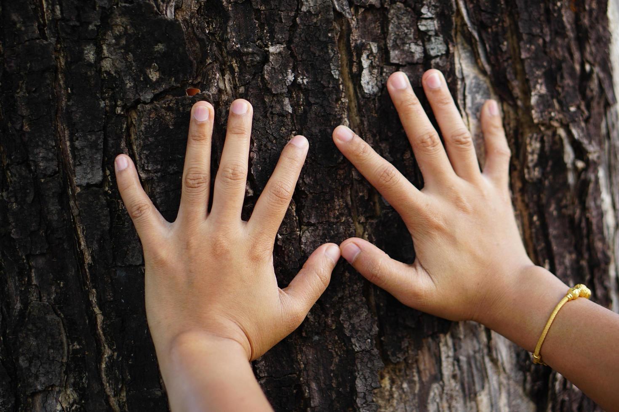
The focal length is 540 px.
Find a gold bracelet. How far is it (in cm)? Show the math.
Position in the image: (566, 299)
Edge pixels: (533, 363), (581, 283)
Size in pixels = √((581 − 533)² + (363 − 283)²) = 93 px
Real size ≈ 6.1 cm
Depth = focal length × real size / size in pixels = 540 × 6.1 / 93 = 35.4 cm
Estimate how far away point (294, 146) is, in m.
0.355
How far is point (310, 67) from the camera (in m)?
0.366
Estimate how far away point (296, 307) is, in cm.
34.9
